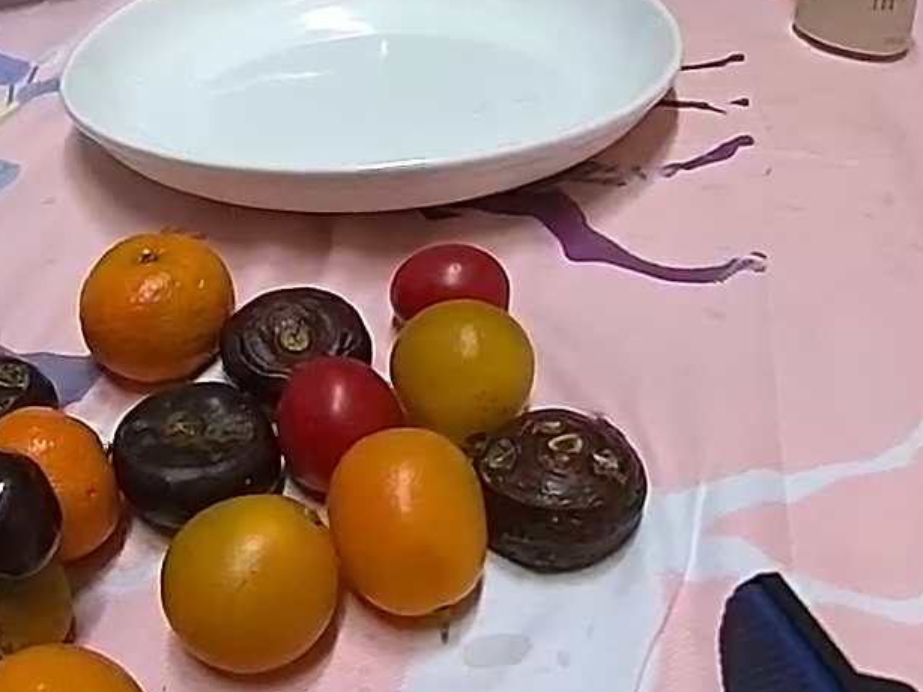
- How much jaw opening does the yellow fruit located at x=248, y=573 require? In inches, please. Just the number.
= 1.4
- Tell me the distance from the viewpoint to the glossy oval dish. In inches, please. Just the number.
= 15.8
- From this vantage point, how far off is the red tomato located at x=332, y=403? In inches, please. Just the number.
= 8.6
